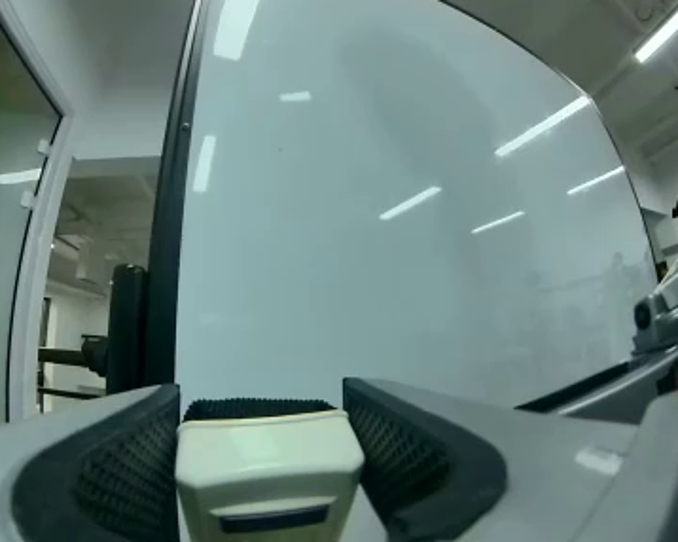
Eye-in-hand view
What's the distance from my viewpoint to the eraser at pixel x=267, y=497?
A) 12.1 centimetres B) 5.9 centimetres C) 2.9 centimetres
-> B
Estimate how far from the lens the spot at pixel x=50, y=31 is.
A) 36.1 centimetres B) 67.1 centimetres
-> B
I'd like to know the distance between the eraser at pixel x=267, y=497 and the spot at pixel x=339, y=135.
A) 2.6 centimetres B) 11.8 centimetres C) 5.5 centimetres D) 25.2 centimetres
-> D
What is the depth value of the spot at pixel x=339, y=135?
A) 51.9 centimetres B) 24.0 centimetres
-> B
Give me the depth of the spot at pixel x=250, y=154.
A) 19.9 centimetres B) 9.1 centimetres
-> A
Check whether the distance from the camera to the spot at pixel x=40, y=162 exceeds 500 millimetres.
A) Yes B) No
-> A
